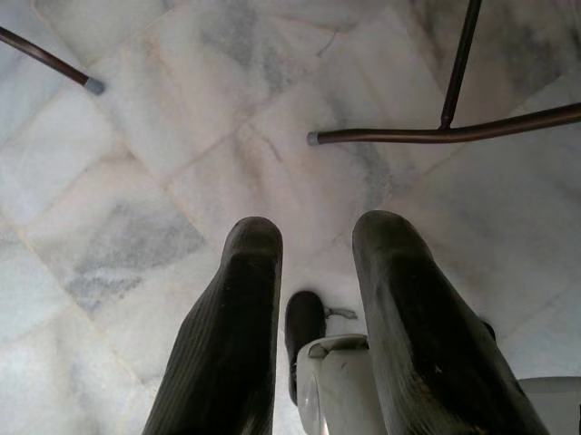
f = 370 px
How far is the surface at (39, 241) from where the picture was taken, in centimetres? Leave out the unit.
66.7

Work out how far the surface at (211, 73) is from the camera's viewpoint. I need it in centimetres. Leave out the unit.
70.0

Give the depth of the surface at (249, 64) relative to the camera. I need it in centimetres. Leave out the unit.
70.3

